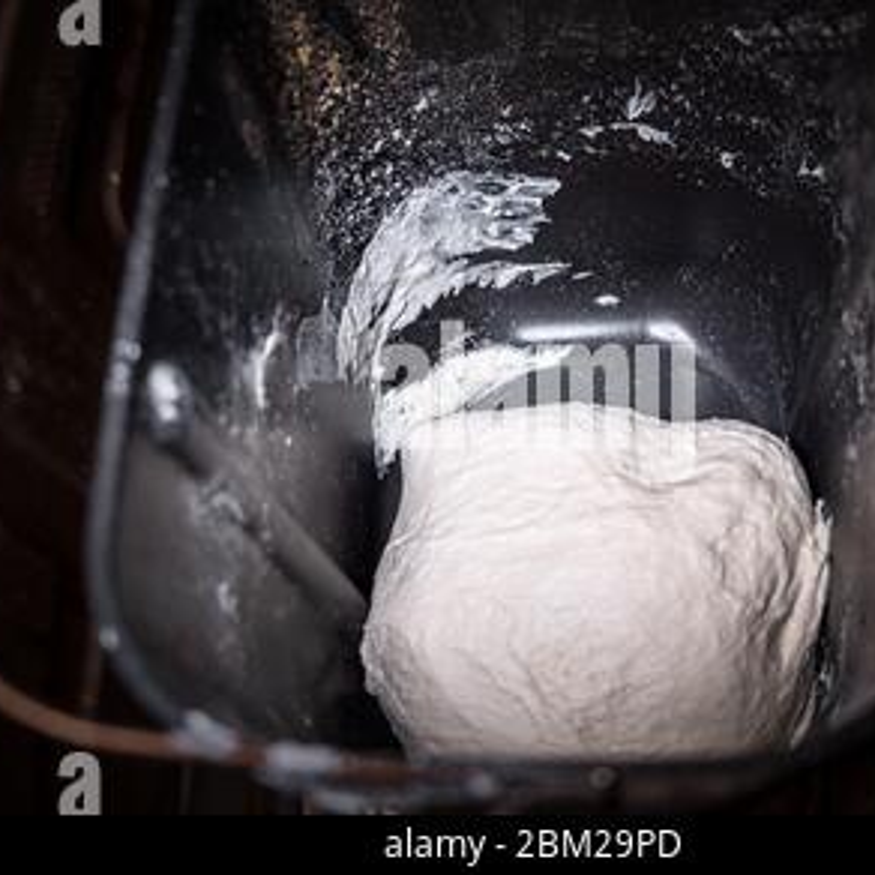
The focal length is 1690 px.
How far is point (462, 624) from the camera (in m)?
0.450
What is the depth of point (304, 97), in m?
0.442
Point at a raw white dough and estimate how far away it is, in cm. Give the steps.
Position in the image: (597, 585)
Edge pixels: (376, 591), (825, 579)
Size in the image = √((825 - 376)² + (591 - 579)²) = 449 px
Physical size ≈ 12.0 cm
Distance = focal length · physical size / size in the image = 1690 · 12.0 / 449 = 45.2 cm
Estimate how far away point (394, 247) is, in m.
0.501
